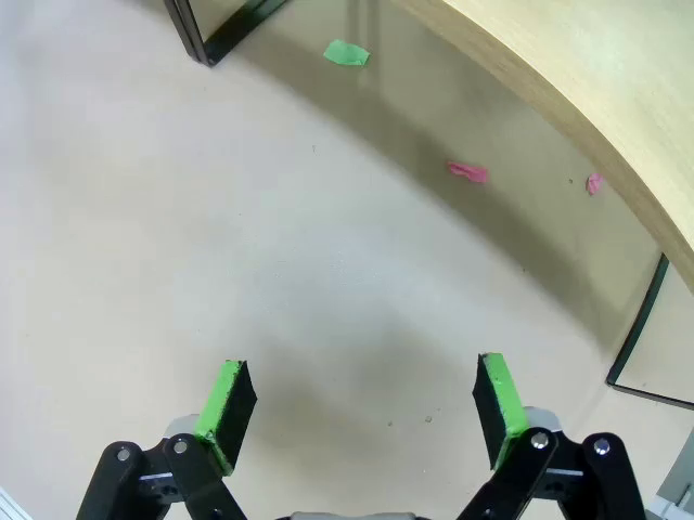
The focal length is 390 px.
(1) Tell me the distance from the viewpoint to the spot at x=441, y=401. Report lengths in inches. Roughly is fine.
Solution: It's 9 inches away.
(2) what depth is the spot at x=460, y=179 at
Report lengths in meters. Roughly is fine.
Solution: The spot at x=460, y=179 sits about 0.25 meters away.
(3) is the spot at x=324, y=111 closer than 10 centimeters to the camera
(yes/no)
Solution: no
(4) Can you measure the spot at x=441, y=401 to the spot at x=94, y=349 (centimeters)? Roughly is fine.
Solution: Best guess: 23 centimeters.
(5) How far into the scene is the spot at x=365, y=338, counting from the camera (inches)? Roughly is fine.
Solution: Maybe 9 inches.
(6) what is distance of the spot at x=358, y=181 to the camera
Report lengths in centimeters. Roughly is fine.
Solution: I'd say 24 centimeters.
